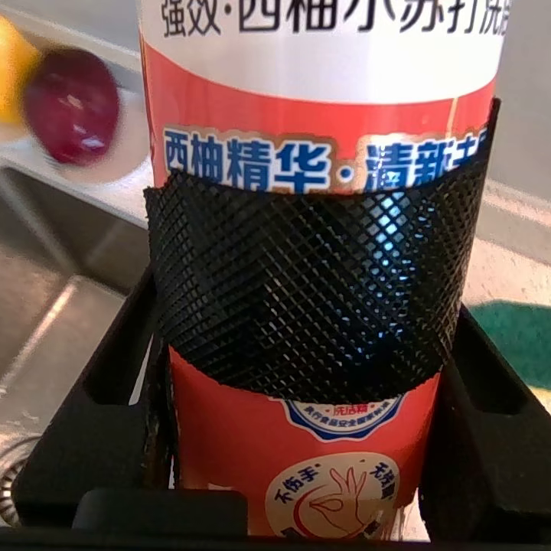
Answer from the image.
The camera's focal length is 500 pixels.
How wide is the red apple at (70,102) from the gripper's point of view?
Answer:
7.1 centimeters
